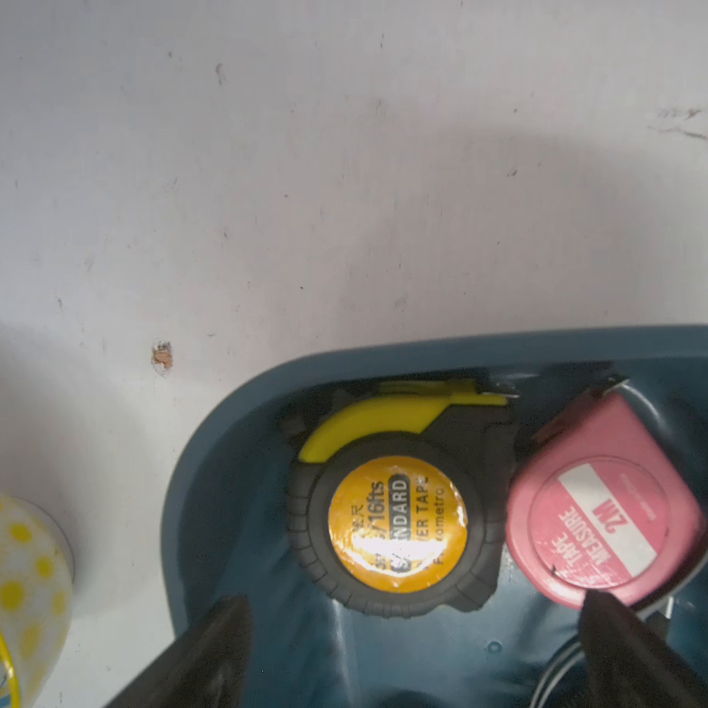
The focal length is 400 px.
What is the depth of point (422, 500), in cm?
11.2
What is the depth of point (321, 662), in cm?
16.4
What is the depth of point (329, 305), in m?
0.148
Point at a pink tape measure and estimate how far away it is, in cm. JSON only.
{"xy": [604, 510], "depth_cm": 12.3}
